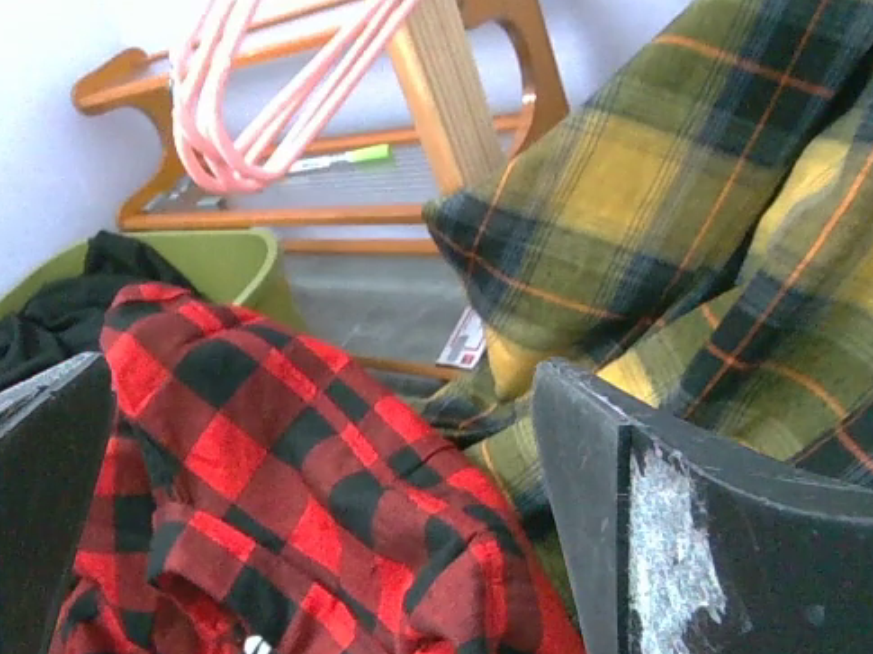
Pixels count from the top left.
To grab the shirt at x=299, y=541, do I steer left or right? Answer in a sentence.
Aligning the TCP with the shirt at x=299, y=541 requires a shift to the left.
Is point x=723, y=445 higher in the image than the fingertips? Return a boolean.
False.
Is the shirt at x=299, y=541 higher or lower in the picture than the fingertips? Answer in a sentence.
In the picture, the shirt at x=299, y=541 appears lower than the fingertips.
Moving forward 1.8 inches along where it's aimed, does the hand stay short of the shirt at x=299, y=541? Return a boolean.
true
